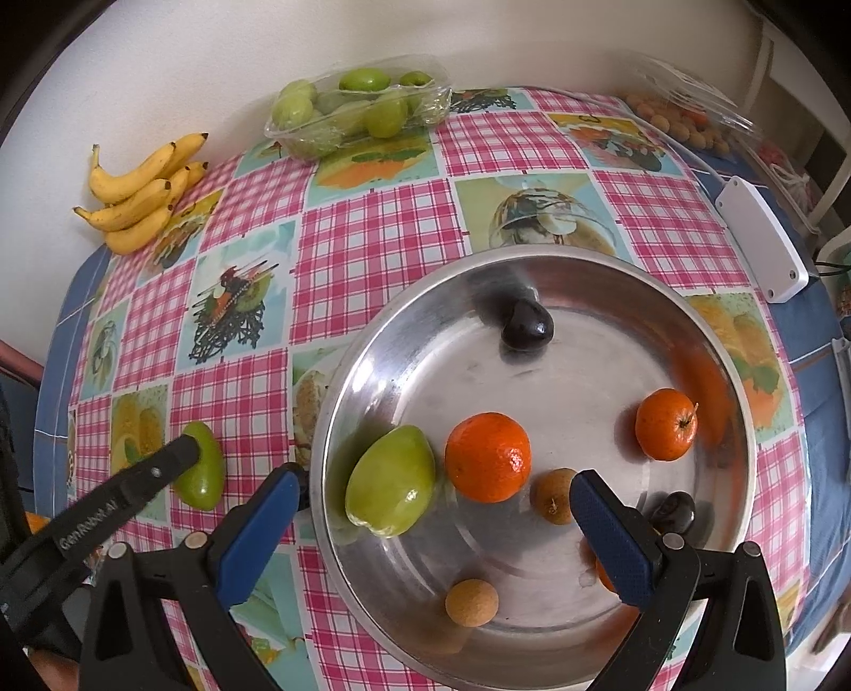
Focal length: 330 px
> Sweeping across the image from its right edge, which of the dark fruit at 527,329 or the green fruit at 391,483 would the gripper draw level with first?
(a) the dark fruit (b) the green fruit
a
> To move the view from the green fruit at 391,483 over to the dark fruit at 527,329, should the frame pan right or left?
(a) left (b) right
b
